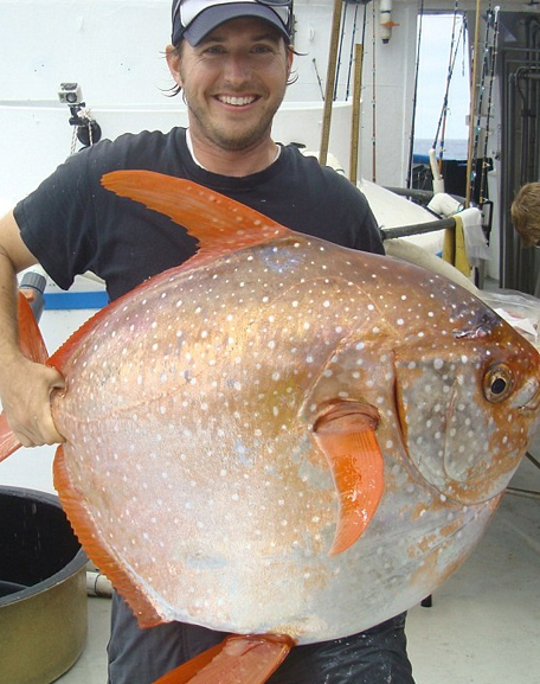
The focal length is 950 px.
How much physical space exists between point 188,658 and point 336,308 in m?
0.85

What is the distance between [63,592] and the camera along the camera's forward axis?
3.16 meters

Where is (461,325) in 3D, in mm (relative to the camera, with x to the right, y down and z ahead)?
(280, -24, 1393)

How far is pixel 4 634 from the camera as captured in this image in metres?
3.02

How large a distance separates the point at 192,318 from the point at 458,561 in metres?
0.56

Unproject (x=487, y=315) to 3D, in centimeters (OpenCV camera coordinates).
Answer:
(32, -4, 142)

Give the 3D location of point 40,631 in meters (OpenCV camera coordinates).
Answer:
(-0.76, 0.96, 3.14)

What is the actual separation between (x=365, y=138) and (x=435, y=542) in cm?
578

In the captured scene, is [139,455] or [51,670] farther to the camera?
[51,670]

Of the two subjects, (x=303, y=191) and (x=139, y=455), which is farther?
(x=303, y=191)

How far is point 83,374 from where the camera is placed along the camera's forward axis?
1.58 meters

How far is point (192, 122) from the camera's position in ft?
6.23

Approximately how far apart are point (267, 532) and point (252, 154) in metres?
0.83

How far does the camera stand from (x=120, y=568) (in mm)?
1611

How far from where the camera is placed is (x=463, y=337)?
1380 millimetres

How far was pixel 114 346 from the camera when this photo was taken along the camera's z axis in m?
1.53

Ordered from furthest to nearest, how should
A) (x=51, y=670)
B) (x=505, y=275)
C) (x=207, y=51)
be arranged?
1. (x=505, y=275)
2. (x=51, y=670)
3. (x=207, y=51)

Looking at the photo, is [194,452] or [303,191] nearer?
[194,452]

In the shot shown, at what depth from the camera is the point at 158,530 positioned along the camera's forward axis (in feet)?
4.89

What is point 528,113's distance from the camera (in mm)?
9170

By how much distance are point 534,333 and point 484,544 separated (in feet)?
3.61

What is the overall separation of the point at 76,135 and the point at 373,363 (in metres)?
3.11

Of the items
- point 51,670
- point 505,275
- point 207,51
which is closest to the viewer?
point 207,51
